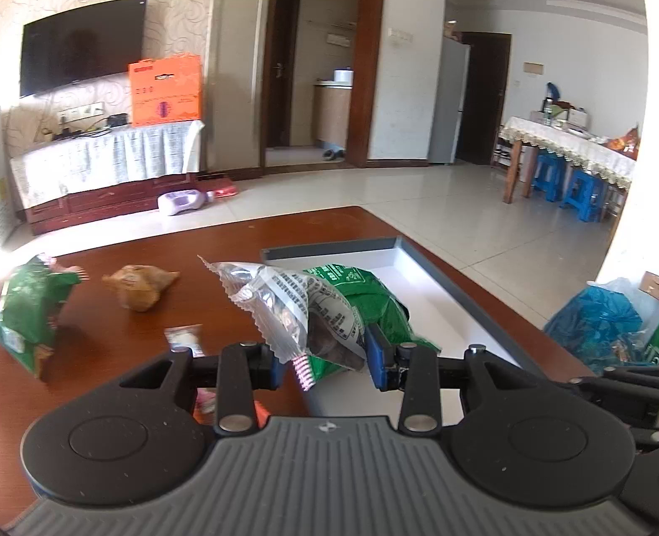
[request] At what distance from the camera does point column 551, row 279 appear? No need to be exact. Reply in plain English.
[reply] The camera is separated from point column 551, row 279 by 1.3 m.
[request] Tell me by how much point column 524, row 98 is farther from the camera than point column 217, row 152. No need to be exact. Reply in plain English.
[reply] Point column 524, row 98 is more remote from the camera than point column 217, row 152 by 1.3 m.
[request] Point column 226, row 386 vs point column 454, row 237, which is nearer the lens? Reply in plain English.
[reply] Of point column 226, row 386 and point column 454, row 237, the lower depth value goes to point column 226, row 386.
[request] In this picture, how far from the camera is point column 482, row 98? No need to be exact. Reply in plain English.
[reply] The estimated depth of point column 482, row 98 from the camera is 3.7 m.
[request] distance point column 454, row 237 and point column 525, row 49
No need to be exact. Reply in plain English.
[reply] Measured in 3D, the distance from point column 454, row 237 to point column 525, row 49 is 3.8 m.
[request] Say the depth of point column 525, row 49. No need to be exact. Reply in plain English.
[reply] From the look of it, point column 525, row 49 is 3.0 m from the camera.
